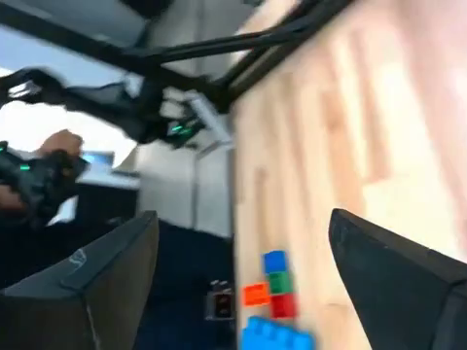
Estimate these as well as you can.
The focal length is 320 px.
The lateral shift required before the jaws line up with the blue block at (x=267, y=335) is 5 centimetres right.
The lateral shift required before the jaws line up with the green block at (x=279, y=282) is 7 centimetres right.
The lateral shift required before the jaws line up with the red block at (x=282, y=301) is 8 centimetres right.
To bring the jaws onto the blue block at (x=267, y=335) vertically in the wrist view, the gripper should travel 32 centimetres down.
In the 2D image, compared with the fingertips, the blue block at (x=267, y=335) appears lower.
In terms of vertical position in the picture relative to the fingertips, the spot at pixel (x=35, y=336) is further down.
